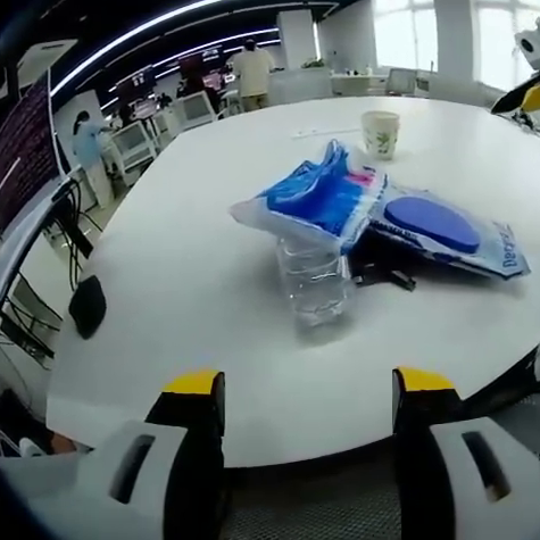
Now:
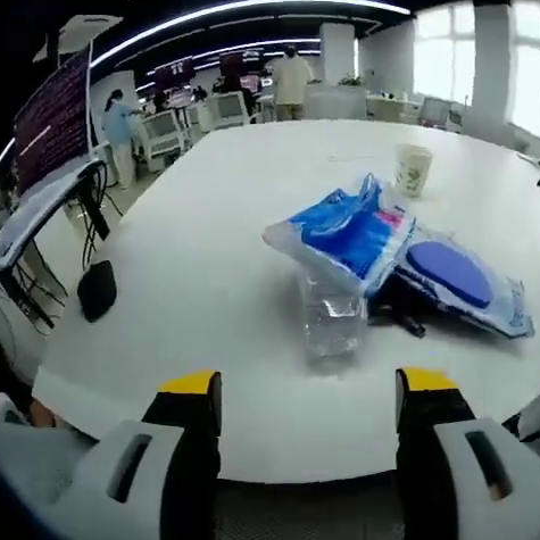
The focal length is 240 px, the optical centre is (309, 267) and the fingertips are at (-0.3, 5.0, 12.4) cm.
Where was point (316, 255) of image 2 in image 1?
[284, 219]
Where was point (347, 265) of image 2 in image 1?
[319, 225]
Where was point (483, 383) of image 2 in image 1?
[485, 330]
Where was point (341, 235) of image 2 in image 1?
[310, 199]
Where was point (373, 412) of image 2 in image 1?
[371, 373]
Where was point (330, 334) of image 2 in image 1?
[315, 300]
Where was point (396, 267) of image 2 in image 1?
[373, 223]
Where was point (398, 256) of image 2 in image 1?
[373, 211]
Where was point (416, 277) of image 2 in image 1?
[396, 231]
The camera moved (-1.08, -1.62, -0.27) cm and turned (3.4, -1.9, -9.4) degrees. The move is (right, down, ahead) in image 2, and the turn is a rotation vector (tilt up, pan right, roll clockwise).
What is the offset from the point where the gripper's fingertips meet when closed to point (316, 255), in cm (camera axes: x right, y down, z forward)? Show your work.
Same point in image 1: (284, 219)
Lens distortion: small
Without the rotation = (284, 219) rotated by (-3.4, 1.9, 9.4) degrees = (299, 231)
Shift in y = 231 - 255 = -24 px
Pixels from centre = 231 - 267 = -36 px
Depth = (focal length × move down - pixels from centre × move ahead) / shift = (240 × (-1.62) - (-36) × (-0.27)) / (-24) = (-388.8 - 9.72) / (-24) = -398.52 / (-24) = 16.6 cm
Right of the camera = (x - centre x) × depth / focal length = (316 - 309) × 16.6 / 240 = 0.5 cm
Down from the camera = (y - centre y) × depth / focal length = (255 - 267) × 16.6 / 240 = -0.8 cm
From the fingertips = (right, down, depth) - fingertips = (0.5, -0.8, 16.6) - (-0.3, 5.0, 12.4) = (0.8, -5.8, 4.2) cm
Would the fingertips close on that exact spot? no
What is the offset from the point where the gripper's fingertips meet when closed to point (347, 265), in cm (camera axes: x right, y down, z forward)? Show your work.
Same point in image 1: (319, 225)
Lens distortion: small
Without the rotation = (319, 225) rotated by (-3.4, 1.9, 9.4) degrees = (332, 242)
Shift in y = 242 - 265 = -23 px
Pixels from centre = 242 - 267 = -25 px
Depth = (focal length × move down - pixels from centre × move ahead) / shift = (240 × (-1.62) - (-25) × (-0.27)) / (-23) = (-388.8 - 6.75) / (-23) = -395.55 / (-23) = 17.2 cm
Right of the camera = (x - centre x) × depth / focal length = (347 - 309) × 17.2 / 240 = 2.7 cm
Down from the camera = (y - centre y) × depth / focal length = (265 - 267) × 17.2 / 240 = -0.1 cm
From the fingertips = (right, down, depth) - fingertips = (2.7, -0.1, 17.2) - (-0.3, 5.0, 12.4) = (3.0, -5.1, 4.8) cm
Would the fingertips close on that exact spot? no
